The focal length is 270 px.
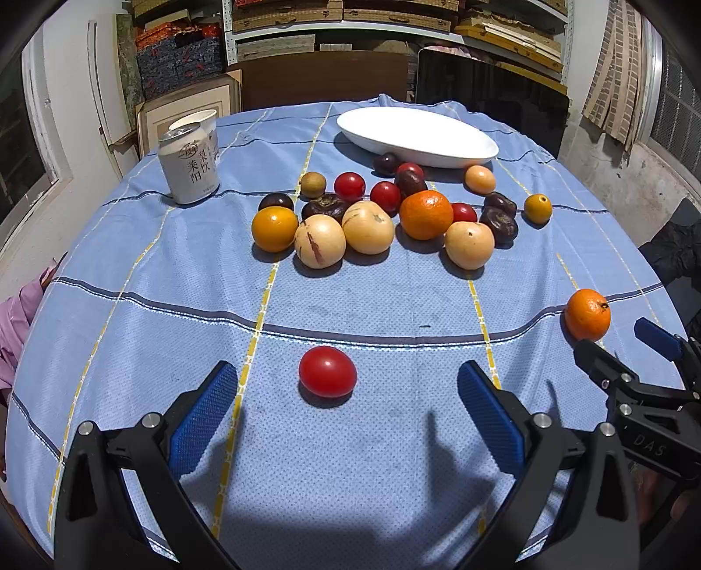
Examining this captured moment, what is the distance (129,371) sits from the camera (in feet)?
0.473

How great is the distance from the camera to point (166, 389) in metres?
0.141

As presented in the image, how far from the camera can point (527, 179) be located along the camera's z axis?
32.4 centimetres

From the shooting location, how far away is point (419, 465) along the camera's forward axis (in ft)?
0.389

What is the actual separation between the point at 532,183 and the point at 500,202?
0.149m

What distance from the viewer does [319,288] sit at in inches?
7.77

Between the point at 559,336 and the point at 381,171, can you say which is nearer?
the point at 559,336

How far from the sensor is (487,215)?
22.9 cm

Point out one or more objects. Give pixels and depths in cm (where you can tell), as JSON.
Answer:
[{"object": "white cup", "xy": [199, 119]}, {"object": "white drink can", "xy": [188, 162], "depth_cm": 23.6}, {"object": "lone red tomato", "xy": [327, 372], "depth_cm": 13.0}, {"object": "white oval plate", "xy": [416, 136], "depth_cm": 39.9}]

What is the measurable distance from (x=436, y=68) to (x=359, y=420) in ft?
11.647

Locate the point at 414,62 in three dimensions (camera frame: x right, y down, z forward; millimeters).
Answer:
(336, -1119, 953)

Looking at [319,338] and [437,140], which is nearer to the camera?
[319,338]

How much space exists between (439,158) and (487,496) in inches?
12.86

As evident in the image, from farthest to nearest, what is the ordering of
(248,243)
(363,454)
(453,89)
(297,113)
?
(453,89), (297,113), (248,243), (363,454)

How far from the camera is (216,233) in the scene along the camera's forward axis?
238 mm

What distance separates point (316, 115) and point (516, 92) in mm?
1919

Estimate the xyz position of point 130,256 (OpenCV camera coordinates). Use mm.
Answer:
(-232, -35, 219)

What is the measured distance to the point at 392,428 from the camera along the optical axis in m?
0.133
